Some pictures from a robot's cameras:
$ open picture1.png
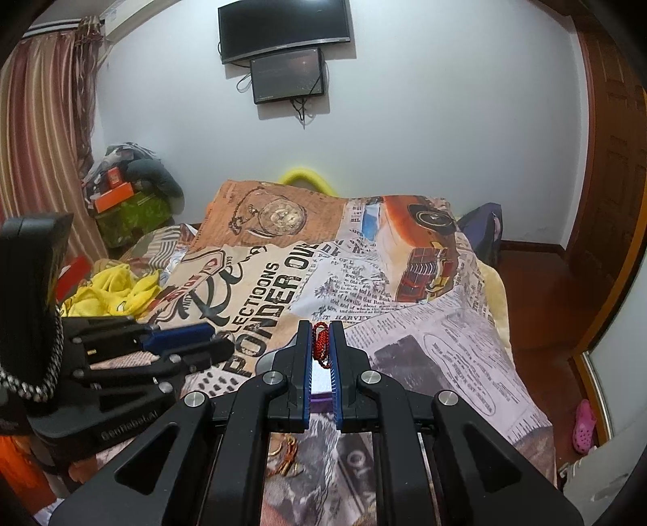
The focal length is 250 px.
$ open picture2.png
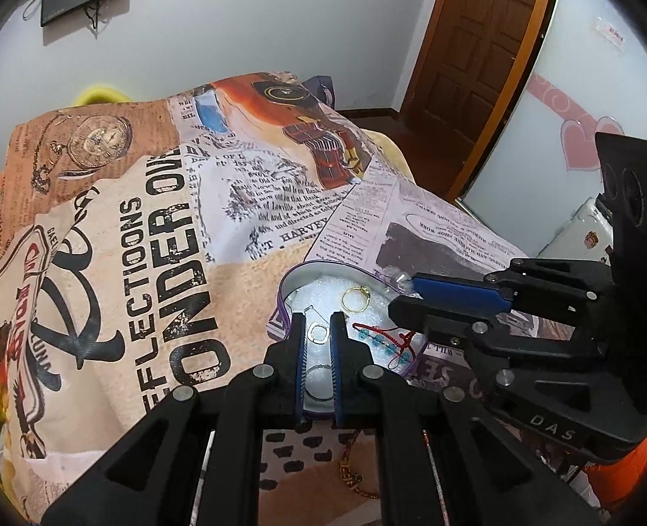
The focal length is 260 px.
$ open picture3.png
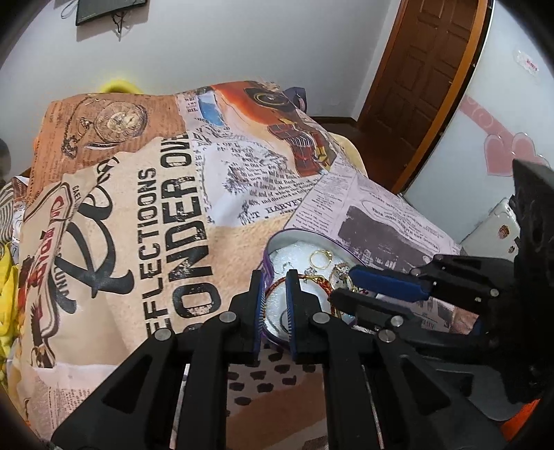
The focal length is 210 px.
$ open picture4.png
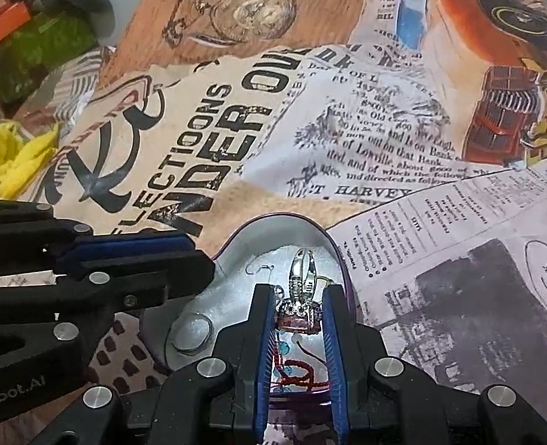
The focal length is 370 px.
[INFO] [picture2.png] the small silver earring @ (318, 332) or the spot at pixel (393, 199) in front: The small silver earring @ (318, 332).
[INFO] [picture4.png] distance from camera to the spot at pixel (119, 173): 11.0 in.
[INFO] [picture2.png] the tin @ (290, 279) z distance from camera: 6.6 in.
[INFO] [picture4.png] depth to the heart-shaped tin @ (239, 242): 7.4 in.
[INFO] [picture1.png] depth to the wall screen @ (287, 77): 40.5 in.
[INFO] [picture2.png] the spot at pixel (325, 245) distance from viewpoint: 8.8 in.
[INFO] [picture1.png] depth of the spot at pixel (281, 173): 56.0 in.
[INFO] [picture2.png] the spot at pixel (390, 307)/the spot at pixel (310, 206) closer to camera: The spot at pixel (390, 307).
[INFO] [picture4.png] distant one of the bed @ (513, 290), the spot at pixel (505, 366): The bed @ (513, 290).
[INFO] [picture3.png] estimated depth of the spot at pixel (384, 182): 57.1 in.
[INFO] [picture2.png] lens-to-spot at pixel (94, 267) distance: 6.1 in.
